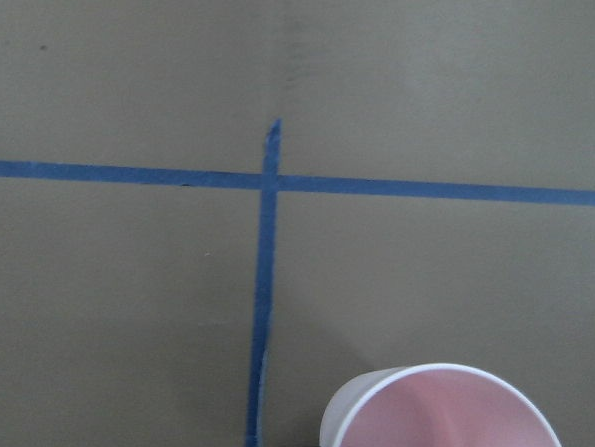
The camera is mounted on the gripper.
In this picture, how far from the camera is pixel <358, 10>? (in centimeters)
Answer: 31.4 cm
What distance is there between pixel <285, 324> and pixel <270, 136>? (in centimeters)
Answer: 11.5 cm
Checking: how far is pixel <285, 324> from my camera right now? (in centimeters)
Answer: 27.2 cm
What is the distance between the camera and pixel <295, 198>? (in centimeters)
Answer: 28.7 cm
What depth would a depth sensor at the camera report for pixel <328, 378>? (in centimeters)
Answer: 26.6 cm
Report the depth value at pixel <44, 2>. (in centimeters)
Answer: 28.8 cm
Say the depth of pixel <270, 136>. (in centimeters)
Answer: 28.9 cm
